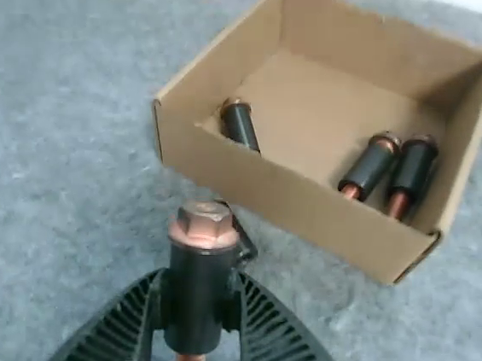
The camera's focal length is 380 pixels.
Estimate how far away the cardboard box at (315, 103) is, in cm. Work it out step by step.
Actual size ≈ 15.1 cm
Edge pixels: (208, 47), (465, 183)
Size in the image = √((465 − 208)² + (183 − 47)²) = 291 px
Depth = focal length × actual size ÷ size in the image = 380 × 15.1 ÷ 291 = 19.7 cm
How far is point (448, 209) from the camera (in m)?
0.162
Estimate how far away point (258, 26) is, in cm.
26.2
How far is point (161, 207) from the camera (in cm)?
22.1
